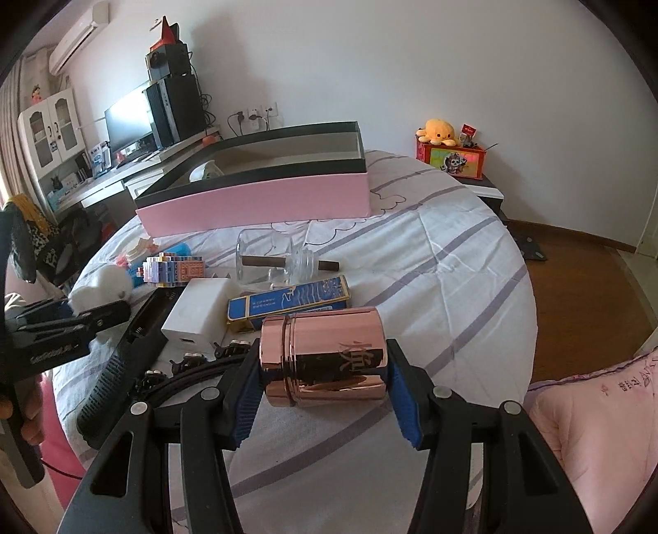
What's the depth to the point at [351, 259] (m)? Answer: 0.192 m
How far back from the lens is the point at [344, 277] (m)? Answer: 0.162 m
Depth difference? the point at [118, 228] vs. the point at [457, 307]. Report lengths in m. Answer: 1.652 m
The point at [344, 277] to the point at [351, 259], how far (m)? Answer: 0.033 m
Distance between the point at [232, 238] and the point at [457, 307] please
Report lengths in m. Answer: 0.207 m
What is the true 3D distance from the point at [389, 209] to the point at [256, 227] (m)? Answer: 0.135 m
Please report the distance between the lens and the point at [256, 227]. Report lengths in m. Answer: 0.247 m
